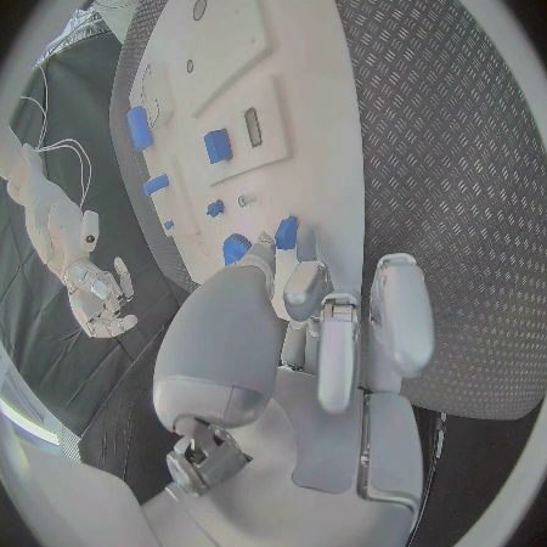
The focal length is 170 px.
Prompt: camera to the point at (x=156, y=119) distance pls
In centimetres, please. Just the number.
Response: 14.5

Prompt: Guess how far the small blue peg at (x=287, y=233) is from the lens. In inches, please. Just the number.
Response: 5.2

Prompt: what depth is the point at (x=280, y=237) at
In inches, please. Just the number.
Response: 5.2

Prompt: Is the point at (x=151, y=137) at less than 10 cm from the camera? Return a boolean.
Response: False

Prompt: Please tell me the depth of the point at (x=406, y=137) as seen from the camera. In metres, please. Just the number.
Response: 0.067

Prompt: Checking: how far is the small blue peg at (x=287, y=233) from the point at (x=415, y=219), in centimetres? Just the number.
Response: 9.8

